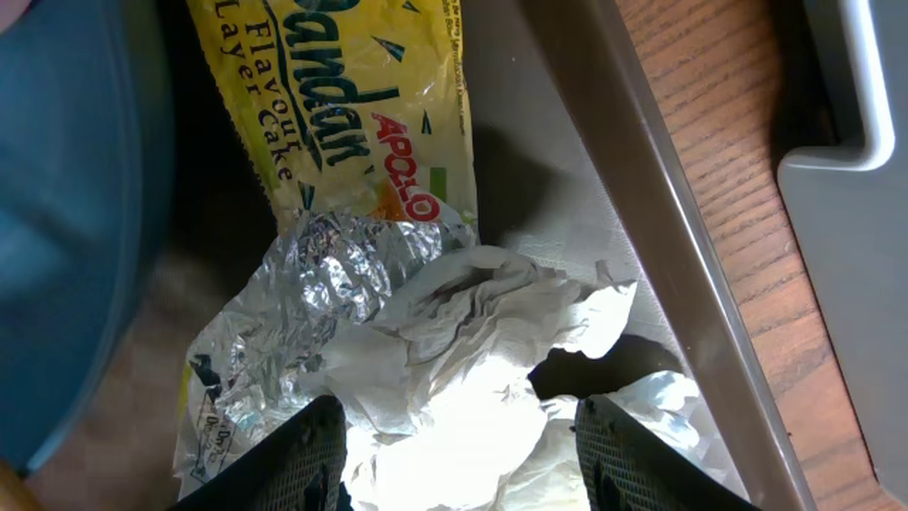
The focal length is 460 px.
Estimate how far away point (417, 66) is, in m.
0.10
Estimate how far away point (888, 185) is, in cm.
9.8
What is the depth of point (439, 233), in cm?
10.5
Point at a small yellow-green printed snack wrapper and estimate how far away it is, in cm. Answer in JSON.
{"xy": [338, 70], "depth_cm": 9.5}
